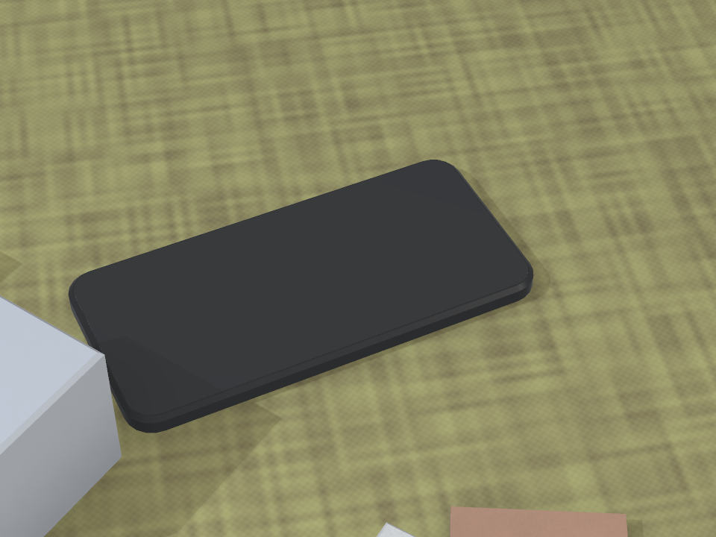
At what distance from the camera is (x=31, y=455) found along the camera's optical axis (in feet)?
1.52

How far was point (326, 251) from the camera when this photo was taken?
22.22 inches

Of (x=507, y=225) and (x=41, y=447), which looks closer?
(x=41, y=447)

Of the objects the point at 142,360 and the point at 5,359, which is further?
the point at 142,360

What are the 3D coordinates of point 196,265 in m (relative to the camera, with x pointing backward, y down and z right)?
(-0.560, -0.001, -0.056)

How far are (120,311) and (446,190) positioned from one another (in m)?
0.13

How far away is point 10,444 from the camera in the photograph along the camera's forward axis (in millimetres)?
452

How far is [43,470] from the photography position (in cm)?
47.3

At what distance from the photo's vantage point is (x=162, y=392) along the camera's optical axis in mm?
520

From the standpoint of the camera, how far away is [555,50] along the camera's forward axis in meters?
0.66

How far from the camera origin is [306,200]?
0.58m

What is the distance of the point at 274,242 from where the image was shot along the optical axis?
568 mm

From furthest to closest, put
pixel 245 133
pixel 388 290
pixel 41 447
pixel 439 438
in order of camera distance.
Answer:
pixel 245 133, pixel 388 290, pixel 439 438, pixel 41 447

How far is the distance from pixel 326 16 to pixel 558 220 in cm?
14.7

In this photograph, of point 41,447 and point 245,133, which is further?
point 245,133

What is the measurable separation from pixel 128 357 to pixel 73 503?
56 millimetres

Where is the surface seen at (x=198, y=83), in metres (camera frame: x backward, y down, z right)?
(-0.639, -0.073, -0.063)

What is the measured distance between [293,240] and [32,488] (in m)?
0.14

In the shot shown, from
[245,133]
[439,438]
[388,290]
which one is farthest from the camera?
[245,133]

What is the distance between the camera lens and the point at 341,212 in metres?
0.58

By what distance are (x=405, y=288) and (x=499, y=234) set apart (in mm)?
43

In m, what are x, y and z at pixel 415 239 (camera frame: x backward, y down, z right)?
(-0.569, -0.010, 0.020)
